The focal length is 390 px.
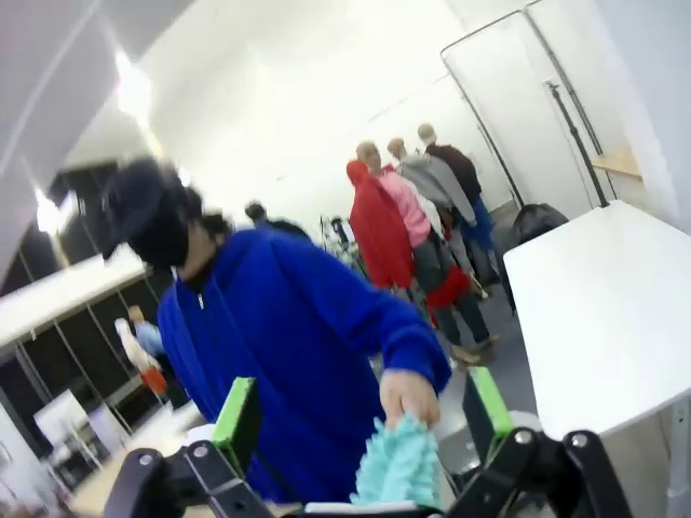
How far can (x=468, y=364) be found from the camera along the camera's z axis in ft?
8.03

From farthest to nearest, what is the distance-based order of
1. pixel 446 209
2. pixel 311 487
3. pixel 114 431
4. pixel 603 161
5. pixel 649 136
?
pixel 114 431 → pixel 446 209 → pixel 603 161 → pixel 649 136 → pixel 311 487

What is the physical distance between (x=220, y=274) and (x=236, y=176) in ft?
18.42

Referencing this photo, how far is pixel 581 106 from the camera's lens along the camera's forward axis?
9.751 feet

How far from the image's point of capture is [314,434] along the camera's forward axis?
71.1 cm

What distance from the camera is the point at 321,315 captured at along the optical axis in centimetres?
72.2

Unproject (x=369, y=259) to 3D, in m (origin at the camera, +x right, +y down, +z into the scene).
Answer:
(0.146, -0.055, 2.366)

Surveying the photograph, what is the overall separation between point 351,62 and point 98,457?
675.7 cm

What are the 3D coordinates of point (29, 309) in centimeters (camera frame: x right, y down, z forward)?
(-554.0, 71.1, 518.8)

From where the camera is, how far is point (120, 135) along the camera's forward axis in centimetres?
596.5

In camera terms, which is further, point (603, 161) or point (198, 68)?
point (198, 68)

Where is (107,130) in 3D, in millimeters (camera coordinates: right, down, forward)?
(-4157, -2419, 5600)

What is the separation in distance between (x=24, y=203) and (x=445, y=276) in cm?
276.4

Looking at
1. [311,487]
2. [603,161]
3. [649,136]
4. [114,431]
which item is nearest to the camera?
[311,487]

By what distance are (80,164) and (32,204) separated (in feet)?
17.35

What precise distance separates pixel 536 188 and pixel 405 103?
8.306 feet

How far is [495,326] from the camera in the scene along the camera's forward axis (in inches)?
105.50

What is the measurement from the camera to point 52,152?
5.408ft

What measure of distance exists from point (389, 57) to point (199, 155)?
3.41 meters

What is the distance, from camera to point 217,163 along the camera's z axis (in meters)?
5.94

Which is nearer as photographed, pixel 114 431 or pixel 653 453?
pixel 653 453

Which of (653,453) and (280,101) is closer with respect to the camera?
(653,453)

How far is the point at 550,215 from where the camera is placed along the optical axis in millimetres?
2046
